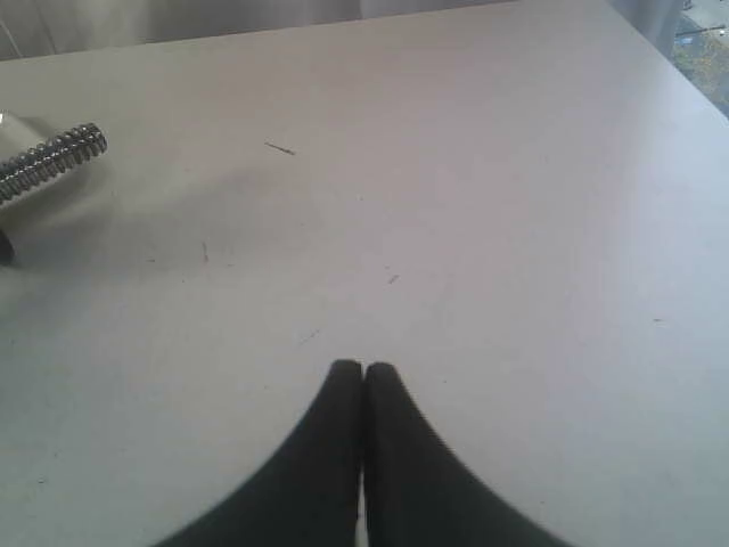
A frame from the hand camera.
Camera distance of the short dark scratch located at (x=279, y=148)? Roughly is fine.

Somewhere near 457 millimeters.

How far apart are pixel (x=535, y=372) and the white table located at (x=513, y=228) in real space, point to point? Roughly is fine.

107 millimeters

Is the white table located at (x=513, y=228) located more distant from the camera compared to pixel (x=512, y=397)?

yes

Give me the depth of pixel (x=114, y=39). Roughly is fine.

The camera is 704 millimeters from pixel (x=114, y=39).

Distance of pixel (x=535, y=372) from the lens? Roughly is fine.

I'd estimate 268 millimeters.

